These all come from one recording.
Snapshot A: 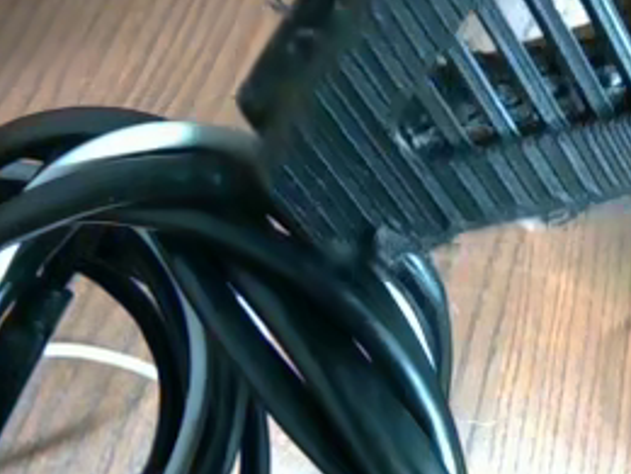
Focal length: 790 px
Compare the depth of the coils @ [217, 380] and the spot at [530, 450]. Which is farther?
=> the spot at [530, 450]
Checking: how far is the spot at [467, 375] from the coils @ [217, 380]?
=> 17.3 centimetres
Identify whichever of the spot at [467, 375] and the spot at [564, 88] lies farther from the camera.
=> the spot at [467, 375]
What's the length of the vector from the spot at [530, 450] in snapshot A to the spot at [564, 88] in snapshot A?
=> 23.8 centimetres
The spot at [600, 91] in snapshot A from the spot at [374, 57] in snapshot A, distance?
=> 2.2 centimetres
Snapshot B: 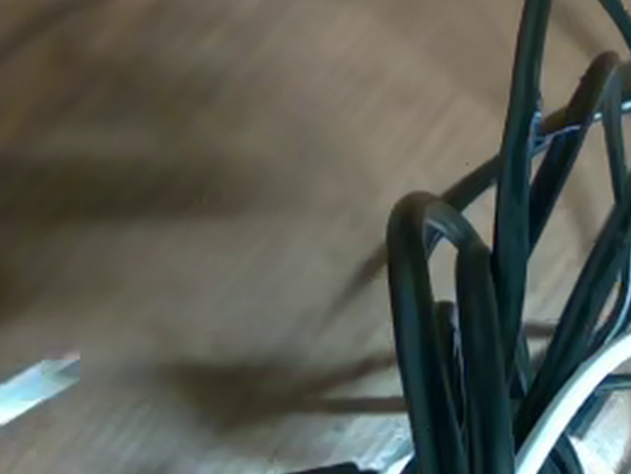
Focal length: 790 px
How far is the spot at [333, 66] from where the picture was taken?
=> 22.7 centimetres
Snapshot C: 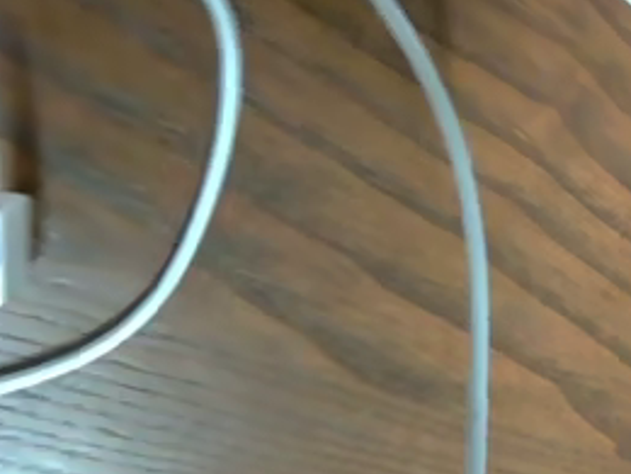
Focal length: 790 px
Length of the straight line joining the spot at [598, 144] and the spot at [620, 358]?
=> 5.8 centimetres
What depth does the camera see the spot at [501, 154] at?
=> 16.1 centimetres
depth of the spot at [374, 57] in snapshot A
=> 7.5 centimetres
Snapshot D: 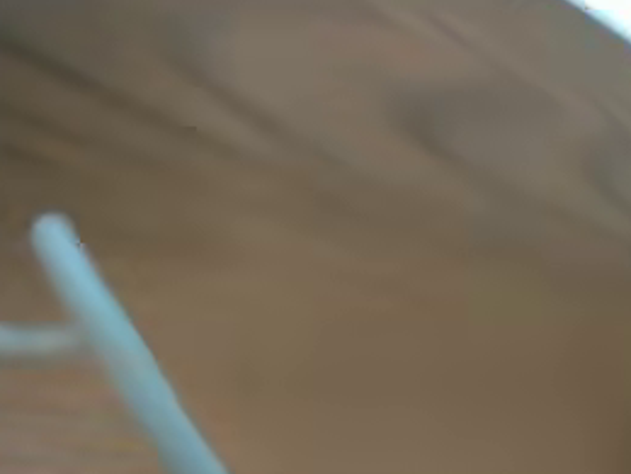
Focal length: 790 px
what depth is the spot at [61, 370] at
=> 23.4 centimetres
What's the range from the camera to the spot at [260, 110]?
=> 28.8 centimetres
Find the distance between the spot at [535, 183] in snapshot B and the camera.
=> 21.7 centimetres
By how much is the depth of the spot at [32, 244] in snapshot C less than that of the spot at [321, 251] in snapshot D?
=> 15.1 centimetres
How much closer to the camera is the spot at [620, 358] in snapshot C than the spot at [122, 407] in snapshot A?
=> 4.2 centimetres
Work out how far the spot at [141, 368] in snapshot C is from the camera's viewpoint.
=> 15.4 centimetres
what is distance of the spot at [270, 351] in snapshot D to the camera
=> 27.3 centimetres
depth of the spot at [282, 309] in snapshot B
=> 21.9 centimetres
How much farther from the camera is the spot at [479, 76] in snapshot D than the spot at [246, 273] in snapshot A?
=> 27.2 centimetres
